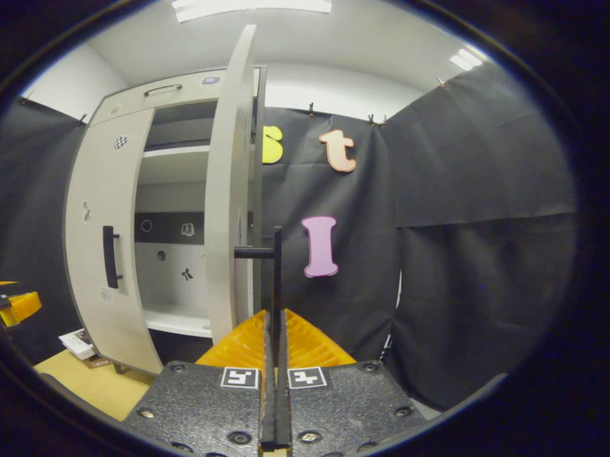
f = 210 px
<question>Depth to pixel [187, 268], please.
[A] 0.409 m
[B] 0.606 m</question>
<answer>B</answer>
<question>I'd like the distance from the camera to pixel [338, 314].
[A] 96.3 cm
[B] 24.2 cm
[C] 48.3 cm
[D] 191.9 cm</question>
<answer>A</answer>
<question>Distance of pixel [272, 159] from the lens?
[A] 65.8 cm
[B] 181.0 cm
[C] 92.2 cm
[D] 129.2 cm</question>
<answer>C</answer>
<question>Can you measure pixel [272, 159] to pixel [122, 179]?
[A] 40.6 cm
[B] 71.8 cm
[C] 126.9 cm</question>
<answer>B</answer>
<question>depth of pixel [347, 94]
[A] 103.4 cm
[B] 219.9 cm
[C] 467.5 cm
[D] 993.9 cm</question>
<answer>A</answer>
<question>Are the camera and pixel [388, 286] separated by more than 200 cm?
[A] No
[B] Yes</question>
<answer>A</answer>
